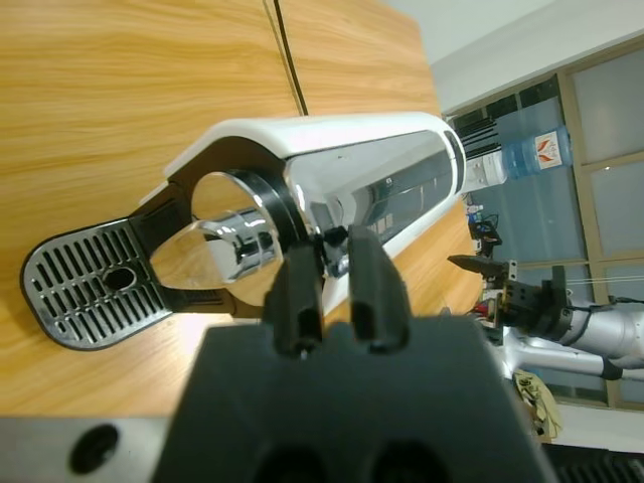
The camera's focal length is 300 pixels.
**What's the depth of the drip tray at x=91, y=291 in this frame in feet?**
0.7

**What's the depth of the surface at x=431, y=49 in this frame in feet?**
6.5

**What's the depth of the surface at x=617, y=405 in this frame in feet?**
7.7

